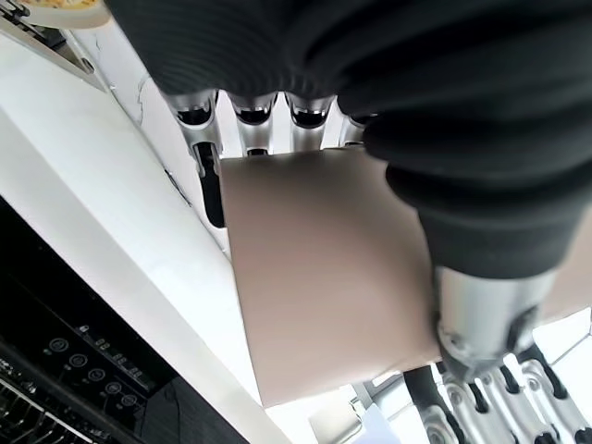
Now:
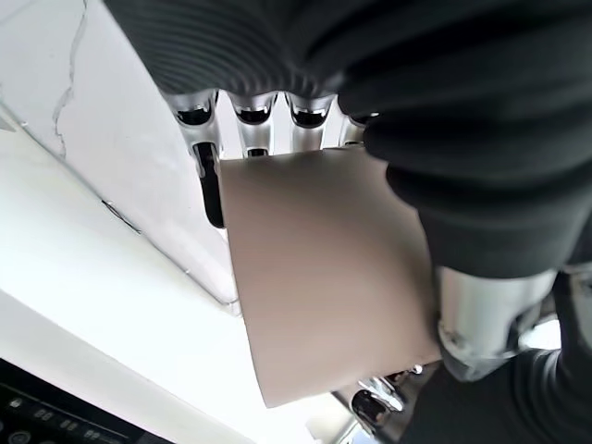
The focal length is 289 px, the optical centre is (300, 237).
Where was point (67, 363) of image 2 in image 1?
[135, 303]
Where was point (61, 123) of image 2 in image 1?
[144, 93]
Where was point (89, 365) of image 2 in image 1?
[151, 309]
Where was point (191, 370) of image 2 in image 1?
[225, 337]
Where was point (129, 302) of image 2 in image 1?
[183, 264]
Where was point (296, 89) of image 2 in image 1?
on the gripper
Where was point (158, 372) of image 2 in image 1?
[202, 330]
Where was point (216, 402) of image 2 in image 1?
[242, 371]
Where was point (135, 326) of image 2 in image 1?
[187, 285]
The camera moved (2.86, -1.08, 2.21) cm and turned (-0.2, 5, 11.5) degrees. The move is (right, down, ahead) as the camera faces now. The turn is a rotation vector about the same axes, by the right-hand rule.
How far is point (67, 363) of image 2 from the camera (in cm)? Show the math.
Match in image 1: (135, 303)
Lens distortion: small
Without the rotation = (135, 303) rotated by (0.2, -5, -11.5) degrees = (118, 341)
Parallax in x = 118 - 67 = 51 px
Pixels from centre = 118 - 300 = -182 px
Depth = (focal length · move right - pixels from centre · move ahead) / parallax = (289 · 2.86 - (-182) · 2.21) / 51 = (826.54 - (-402.22)) / 51 = 1228.76 / 51 = 24.1 cm
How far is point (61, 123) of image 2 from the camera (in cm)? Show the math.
Match in image 1: (144, 93)
Lens distortion: small
Without the rotation = (144, 93) rotated by (0.2, -5, -11.5) degrees = (82, 122)
Parallax in x = 82 - 61 = 21 px
Pixels from centre = 82 - 300 = -218 px
Depth = (focal length · move right - pixels from centre · move ahead) / parallax = (289 · 2.86 - (-218) · 2.21) / 21 = (826.54 - (-481.78)) / 21 = 1308.32 / 21 = 62.3 cm
